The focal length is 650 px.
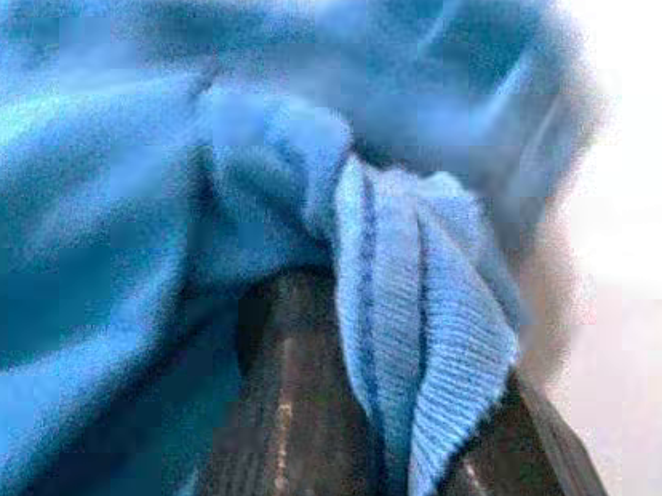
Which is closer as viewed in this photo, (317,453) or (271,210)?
(317,453)

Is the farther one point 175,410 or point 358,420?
point 175,410

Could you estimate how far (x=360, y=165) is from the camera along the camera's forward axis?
8.0cm

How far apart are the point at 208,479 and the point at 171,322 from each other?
0.113 feet

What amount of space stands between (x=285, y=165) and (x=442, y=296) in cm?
3.2

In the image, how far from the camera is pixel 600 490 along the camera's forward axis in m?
0.062

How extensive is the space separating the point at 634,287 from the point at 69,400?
13.1 cm

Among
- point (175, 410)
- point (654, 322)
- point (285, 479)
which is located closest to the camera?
point (285, 479)

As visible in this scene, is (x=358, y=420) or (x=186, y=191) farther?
(x=186, y=191)

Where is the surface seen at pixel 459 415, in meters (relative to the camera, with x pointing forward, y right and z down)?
(0.061, 0.012, 0.016)

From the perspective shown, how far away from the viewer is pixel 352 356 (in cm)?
6.3

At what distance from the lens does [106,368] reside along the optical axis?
0.085 m

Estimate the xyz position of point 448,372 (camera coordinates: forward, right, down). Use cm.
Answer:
(6.3, 1.1, 1.2)

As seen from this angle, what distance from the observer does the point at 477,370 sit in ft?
0.205

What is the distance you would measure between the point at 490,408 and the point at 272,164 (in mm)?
45

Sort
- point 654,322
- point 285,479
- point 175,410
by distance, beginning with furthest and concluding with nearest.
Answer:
point 654,322 → point 175,410 → point 285,479

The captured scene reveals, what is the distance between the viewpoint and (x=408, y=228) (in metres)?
0.071

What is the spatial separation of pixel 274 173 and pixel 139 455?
0.138ft

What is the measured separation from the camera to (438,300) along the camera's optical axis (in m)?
0.067

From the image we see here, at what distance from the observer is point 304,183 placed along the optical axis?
84 millimetres

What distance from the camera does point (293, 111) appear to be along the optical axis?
9.4 cm

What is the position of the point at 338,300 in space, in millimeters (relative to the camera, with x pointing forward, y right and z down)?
(66, 1, 5)
